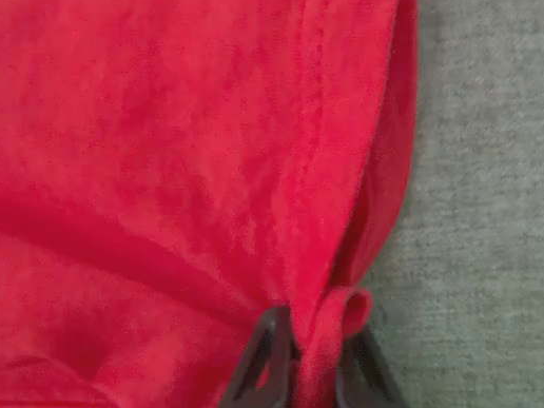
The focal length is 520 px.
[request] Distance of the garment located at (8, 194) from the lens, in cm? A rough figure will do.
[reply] 11
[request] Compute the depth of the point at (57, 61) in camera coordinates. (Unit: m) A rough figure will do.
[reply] 0.12
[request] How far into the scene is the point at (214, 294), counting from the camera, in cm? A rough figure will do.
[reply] 10
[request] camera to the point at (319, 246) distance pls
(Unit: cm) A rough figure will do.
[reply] 9
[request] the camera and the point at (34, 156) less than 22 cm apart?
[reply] Yes
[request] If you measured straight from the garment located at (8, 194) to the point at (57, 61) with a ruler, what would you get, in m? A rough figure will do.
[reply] 0.03
